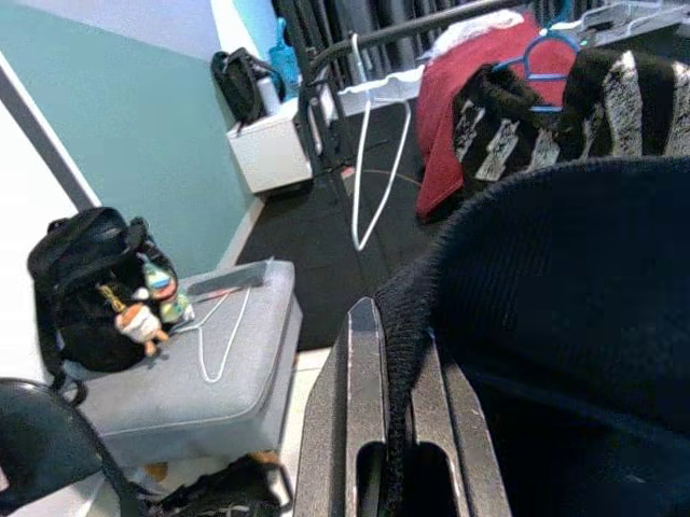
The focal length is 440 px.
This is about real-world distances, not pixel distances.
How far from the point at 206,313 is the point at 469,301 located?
1.130 metres

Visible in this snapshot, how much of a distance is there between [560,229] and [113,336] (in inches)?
42.37

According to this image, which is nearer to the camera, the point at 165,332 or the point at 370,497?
the point at 370,497

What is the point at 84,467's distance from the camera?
0.564 m

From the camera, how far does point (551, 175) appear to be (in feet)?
0.255

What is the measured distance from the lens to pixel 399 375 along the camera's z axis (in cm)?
7.2

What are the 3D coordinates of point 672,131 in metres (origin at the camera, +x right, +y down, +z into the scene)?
(0.374, -0.144, 0.507)

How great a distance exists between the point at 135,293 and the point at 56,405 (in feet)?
1.595

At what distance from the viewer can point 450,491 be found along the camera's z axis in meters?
0.059

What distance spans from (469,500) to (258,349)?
3.201 ft

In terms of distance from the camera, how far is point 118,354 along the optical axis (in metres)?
1.007

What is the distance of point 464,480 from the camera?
5.9 centimetres

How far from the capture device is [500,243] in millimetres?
85

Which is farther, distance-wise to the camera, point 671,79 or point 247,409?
point 247,409

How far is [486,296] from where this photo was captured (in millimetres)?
91

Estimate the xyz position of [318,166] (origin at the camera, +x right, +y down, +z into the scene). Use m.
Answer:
(-0.047, -0.139, 0.681)

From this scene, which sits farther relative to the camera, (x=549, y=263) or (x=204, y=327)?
(x=204, y=327)

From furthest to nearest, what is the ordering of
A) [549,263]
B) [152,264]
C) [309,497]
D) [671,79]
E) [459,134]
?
[152,264], [459,134], [671,79], [549,263], [309,497]

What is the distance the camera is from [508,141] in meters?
0.661

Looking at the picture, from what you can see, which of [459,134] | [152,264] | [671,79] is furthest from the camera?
[152,264]

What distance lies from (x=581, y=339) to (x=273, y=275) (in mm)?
1154

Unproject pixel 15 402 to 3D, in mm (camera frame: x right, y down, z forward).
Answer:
(-427, 187, 560)

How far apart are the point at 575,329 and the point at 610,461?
0.123 ft
